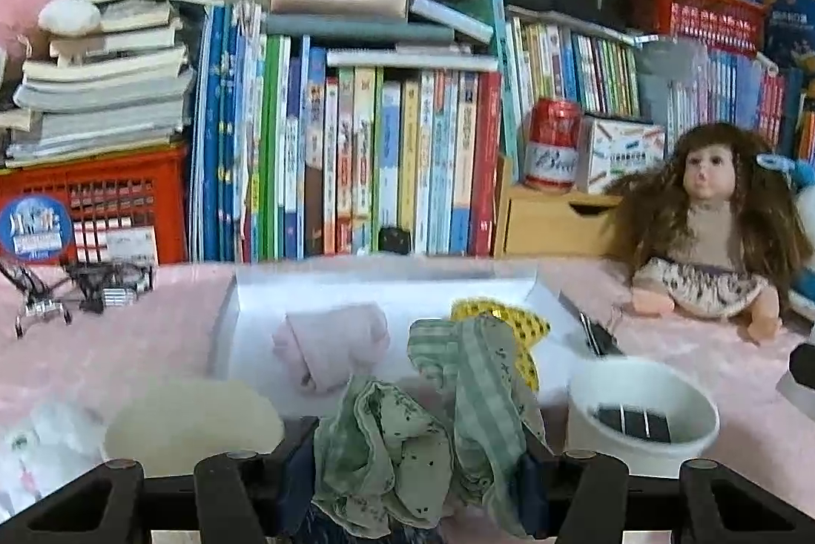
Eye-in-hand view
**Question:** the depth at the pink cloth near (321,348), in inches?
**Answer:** 14.8 in.

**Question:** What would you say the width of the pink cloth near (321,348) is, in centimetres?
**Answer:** 7.9 cm.

